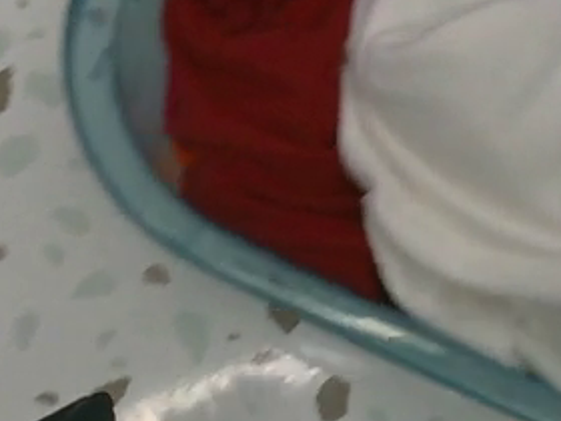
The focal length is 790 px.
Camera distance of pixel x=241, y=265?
24.8 cm.
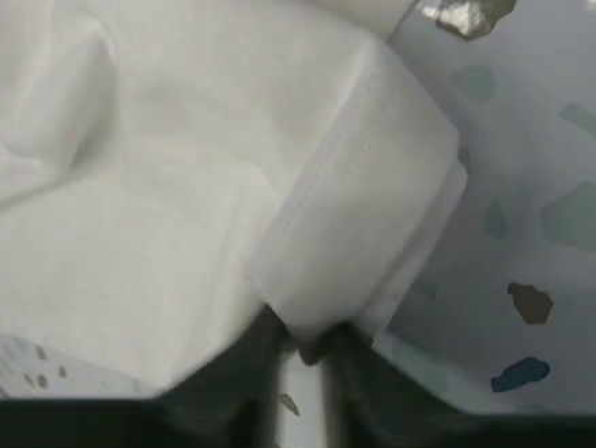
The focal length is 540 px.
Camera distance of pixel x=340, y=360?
9.8 cm.
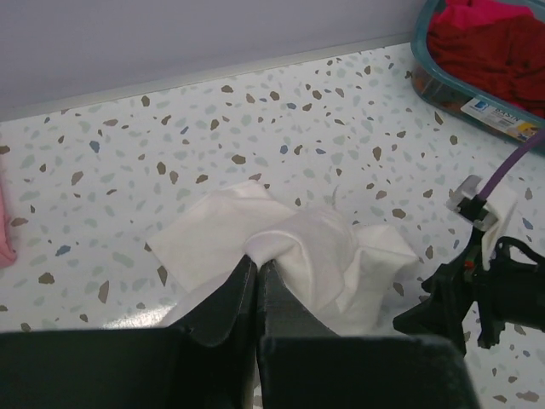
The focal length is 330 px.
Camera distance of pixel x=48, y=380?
3.0 cm.
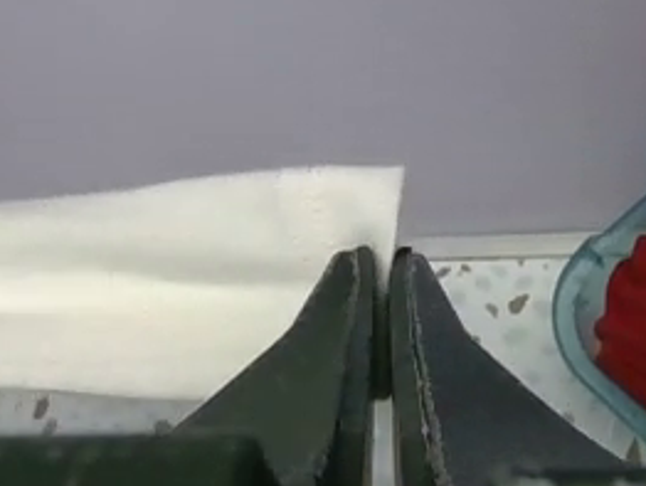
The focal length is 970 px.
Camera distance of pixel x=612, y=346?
61.6 cm.
